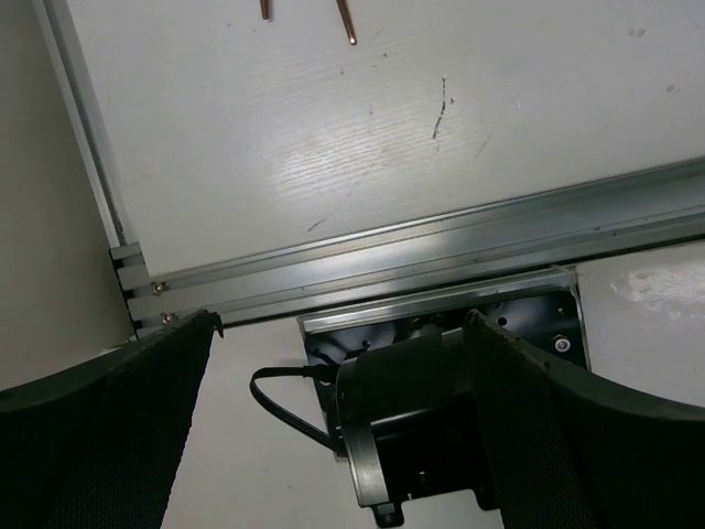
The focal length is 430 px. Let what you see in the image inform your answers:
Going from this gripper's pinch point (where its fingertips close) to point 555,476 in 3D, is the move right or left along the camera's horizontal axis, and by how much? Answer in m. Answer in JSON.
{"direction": "right", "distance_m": 0.044}

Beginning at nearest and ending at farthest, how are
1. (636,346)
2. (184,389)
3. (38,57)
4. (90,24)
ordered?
1. (184,389)
2. (636,346)
3. (90,24)
4. (38,57)

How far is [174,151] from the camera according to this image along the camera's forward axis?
342 mm

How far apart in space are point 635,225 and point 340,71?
0.227m

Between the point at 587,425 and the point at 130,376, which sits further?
the point at 130,376

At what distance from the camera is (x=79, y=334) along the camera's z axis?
0.371 meters

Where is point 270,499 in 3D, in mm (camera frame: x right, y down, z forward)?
(-73, 207, 384)

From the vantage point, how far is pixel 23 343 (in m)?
0.324

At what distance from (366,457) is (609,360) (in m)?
0.207

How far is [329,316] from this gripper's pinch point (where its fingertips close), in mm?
192

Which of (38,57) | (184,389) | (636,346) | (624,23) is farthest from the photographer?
(38,57)

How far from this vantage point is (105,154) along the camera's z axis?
0.366m

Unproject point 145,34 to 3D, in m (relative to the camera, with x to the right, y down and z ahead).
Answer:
(-0.158, -0.179, 0.328)

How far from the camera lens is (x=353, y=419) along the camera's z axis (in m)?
0.199

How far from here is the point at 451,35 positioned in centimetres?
28.5

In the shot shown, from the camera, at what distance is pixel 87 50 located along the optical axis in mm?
340

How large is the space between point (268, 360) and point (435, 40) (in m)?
0.269

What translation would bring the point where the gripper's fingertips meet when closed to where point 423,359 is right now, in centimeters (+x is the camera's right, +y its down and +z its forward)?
(3.9, 2.5, 4.9)

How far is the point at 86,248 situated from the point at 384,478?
0.341 meters

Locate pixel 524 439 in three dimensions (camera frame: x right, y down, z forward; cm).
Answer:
(3.8, 3.8, 9.5)

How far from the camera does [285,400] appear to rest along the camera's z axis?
360mm

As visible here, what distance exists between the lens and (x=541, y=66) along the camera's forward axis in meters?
0.278

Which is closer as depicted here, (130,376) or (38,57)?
(130,376)

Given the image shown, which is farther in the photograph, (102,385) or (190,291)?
(190,291)

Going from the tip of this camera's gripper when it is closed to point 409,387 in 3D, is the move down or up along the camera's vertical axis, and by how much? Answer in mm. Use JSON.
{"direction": "down", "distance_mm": 37}

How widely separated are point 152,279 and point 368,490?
275mm

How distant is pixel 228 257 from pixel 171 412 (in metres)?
0.246
